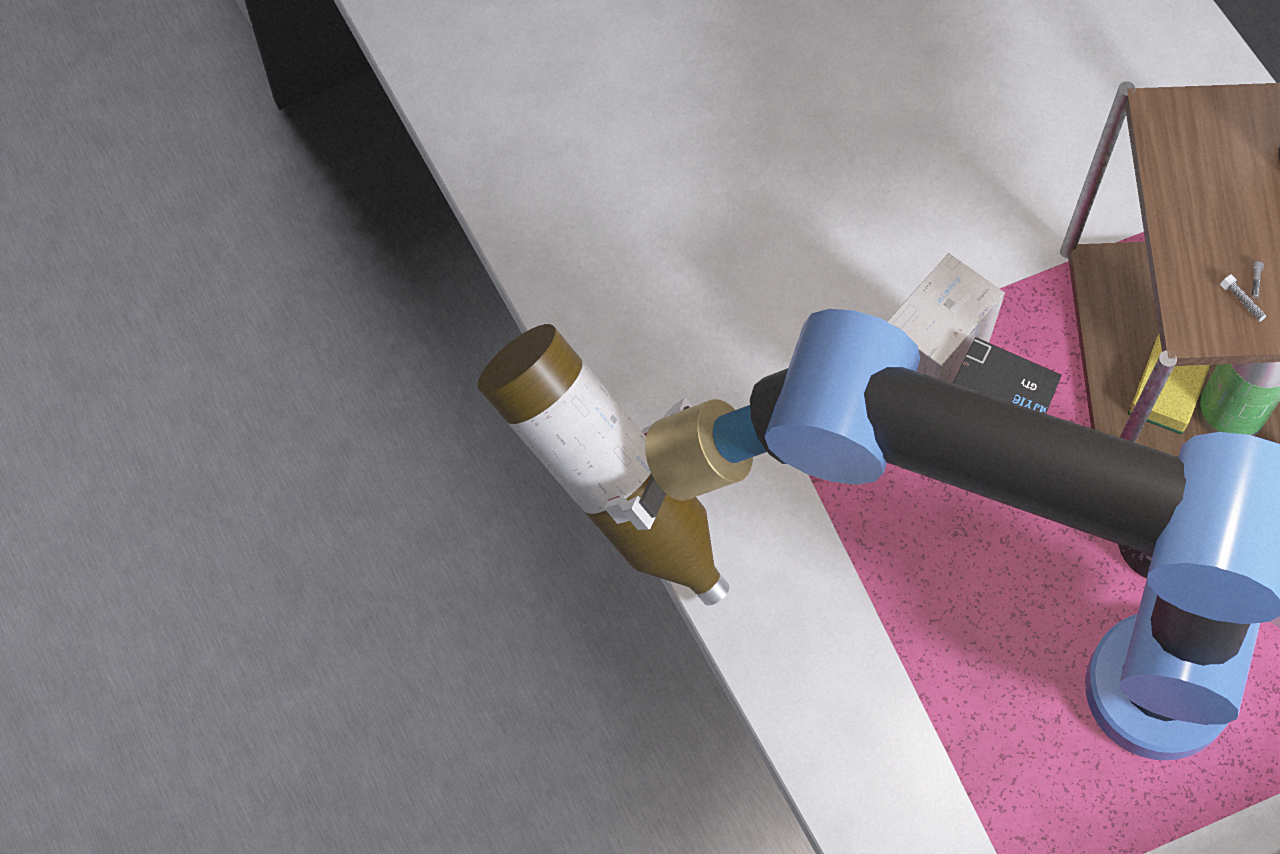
Question: Of the spot at pixel <1204, 385> and the bolt at <1242, 297>, which lies nearer to the camera?
Answer: The bolt at <1242, 297>.

Question: Please tell me the depth of the bottle at <597, 456> as seen from the camera. No need to be exact. Spell it out.
Answer: One hundred ninety-four centimetres.

Question: What's the depth of the spot at pixel <1002, 197> in this frame? No need to be exact. Spell it out.
Answer: Two hundred twenty-five centimetres.

Question: How far back from the lens is the spot at pixel <933, 272>? No need to be exact. Spell it out.
Answer: Two hundred four centimetres.

Question: Which sits closer to the camera, the spot at pixel <894, 269> or the spot at pixel <1141, 614>, in this frame?
Answer: The spot at pixel <1141, 614>.

Question: From the camera, how far is the spot at pixel <706, 550>? No need to be exact. Spell it out.
Answer: Two hundred two centimetres.

Question: If you stretched a string from the bolt at <1242, 297> straight to the spot at pixel <1141, 614>, how long would it be? No need to be exact. Spell it out.
Answer: Twenty-nine centimetres.

